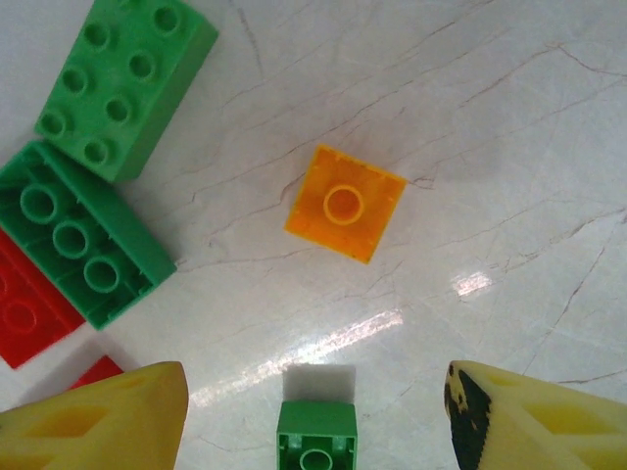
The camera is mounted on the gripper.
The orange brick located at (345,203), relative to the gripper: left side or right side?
Right

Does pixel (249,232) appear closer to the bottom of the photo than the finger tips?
No

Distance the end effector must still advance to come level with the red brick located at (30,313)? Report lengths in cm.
4.9 cm

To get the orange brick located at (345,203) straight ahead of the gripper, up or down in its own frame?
Up

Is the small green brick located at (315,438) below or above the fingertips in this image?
Below

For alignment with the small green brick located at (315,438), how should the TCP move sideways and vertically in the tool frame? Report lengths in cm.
Right: 0.1 cm, down: 7.1 cm

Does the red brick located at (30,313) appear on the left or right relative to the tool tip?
Left

